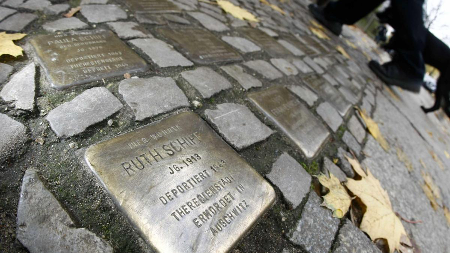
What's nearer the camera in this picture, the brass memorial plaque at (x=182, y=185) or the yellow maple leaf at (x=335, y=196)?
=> Closer: the brass memorial plaque
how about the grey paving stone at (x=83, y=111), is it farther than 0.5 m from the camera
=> No.
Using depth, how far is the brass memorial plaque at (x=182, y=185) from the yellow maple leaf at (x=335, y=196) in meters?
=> Best guess: 0.144 m.
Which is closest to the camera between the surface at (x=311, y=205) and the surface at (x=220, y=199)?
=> The surface at (x=220, y=199), by the look of it.
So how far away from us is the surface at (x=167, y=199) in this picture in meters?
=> Depth: 0.180 m.
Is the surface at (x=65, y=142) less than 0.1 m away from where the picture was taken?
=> No.
